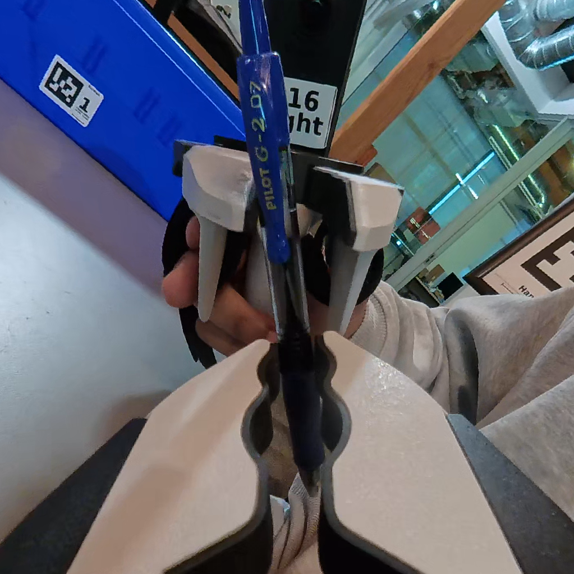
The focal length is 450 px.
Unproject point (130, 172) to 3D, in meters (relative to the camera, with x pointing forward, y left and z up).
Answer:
(0.418, 0.133, 0.090)

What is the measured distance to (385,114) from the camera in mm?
2841

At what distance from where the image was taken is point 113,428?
0.190m

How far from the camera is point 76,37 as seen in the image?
379 millimetres

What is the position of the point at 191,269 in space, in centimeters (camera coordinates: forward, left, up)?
(20.1, 4.1, 0.5)

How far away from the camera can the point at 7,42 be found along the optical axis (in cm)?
38.2

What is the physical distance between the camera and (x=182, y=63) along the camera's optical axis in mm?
557

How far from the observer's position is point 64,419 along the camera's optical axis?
17.6 cm

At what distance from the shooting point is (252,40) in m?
0.113

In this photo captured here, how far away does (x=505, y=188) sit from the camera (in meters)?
3.928

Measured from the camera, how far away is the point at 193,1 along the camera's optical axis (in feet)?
5.249
